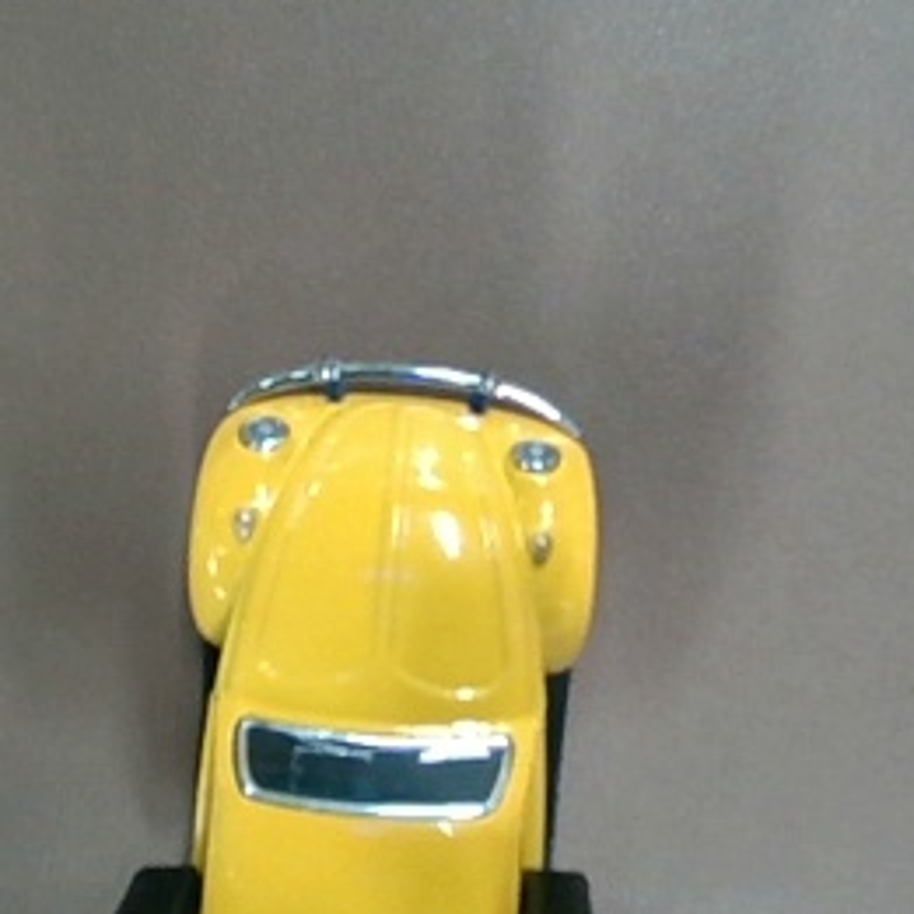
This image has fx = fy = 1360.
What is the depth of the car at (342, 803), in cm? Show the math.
Physical size ≈ 3.8 cm
Endpoints: (197, 799), (551, 809)
Size in the image = √((551 − 197)² + (809 − 799)²) = 354 px
Depth = focal length × physical size ÷ size in the image = 1360 × 3.8 ÷ 354 = 14.6 cm
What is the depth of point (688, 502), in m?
0.171
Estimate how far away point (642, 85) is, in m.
0.164
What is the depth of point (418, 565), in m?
0.142
